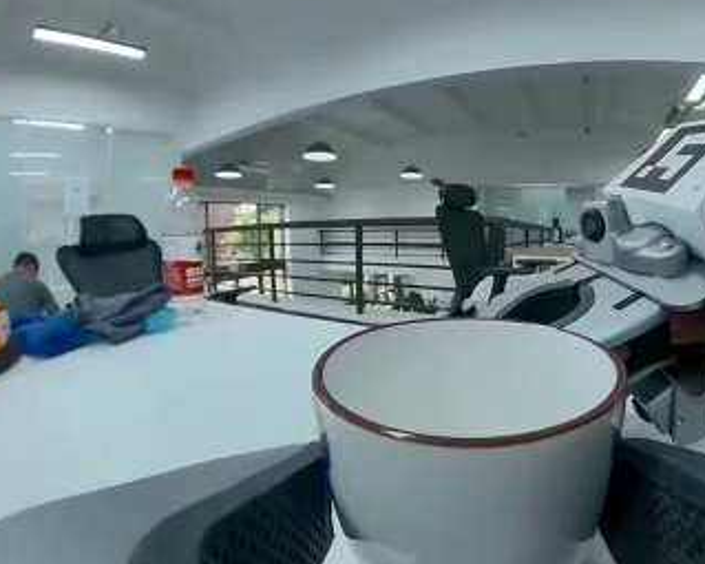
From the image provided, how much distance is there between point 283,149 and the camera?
5.975 meters

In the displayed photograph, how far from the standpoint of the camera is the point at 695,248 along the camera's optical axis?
85 mm

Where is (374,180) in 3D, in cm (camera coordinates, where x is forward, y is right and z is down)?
(656.3, 37.6, -200.6)

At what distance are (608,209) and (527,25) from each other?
113.75 inches

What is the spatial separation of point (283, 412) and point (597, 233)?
0.838 feet

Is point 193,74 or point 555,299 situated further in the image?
point 193,74

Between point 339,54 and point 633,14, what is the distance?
266.0 cm

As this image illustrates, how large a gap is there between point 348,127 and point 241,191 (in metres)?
2.296

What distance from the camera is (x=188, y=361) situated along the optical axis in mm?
375

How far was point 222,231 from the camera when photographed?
19.317ft

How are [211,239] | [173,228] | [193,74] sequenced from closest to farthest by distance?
[173,228], [193,74], [211,239]

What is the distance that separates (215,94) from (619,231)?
543.1 cm

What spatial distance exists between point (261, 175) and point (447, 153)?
138.68 inches

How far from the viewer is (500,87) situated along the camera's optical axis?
4359 millimetres

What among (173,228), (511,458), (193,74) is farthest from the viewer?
(193,74)

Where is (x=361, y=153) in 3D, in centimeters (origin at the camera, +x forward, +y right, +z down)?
(651.4, 8.9, -251.9)

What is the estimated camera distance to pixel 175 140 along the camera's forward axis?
4910 mm

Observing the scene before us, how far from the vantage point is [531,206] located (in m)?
5.931

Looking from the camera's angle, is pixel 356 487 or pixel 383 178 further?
pixel 383 178

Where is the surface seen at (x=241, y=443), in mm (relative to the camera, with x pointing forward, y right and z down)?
(227, -80, 108)

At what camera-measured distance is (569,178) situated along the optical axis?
5.316 meters

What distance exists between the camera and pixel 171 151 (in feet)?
16.138

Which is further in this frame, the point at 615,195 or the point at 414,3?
the point at 414,3
